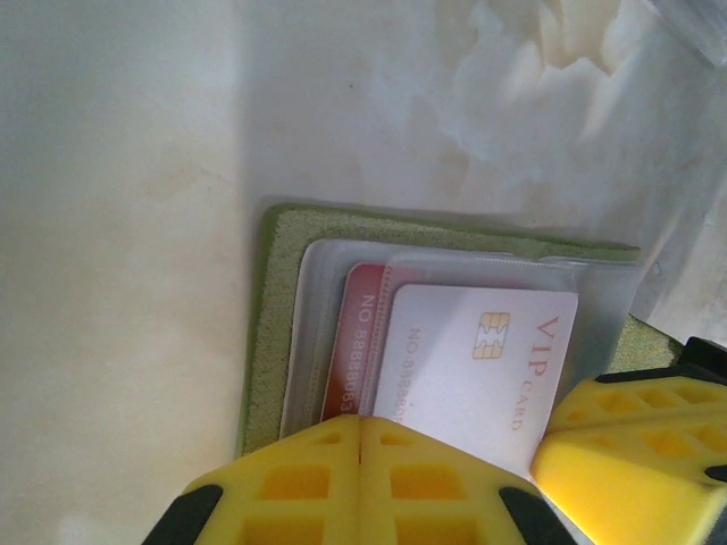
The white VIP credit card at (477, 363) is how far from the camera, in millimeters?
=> 105 millimeters
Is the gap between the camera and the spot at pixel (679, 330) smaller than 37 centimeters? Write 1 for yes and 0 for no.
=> 1
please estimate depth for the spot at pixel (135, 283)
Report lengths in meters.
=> 0.067 meters
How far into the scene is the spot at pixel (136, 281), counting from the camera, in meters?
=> 0.067 meters
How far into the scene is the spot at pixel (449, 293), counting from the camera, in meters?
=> 0.095 meters
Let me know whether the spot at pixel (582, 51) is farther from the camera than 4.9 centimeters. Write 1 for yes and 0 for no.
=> 1
